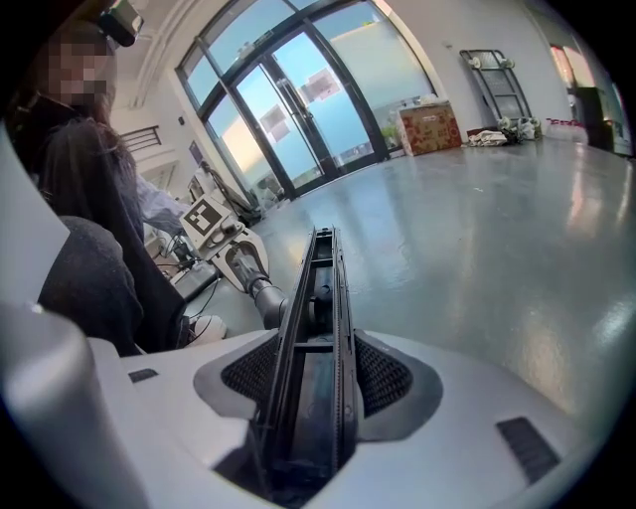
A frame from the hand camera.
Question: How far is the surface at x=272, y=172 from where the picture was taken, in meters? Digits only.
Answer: 2.337

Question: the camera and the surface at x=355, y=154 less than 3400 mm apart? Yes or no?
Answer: yes

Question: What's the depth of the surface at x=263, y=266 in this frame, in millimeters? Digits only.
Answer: 285

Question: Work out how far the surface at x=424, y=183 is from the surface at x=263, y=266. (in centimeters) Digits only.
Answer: 68.0

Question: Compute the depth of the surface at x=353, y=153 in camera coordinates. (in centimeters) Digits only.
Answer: 183.2

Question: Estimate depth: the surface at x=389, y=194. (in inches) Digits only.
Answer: 22.8

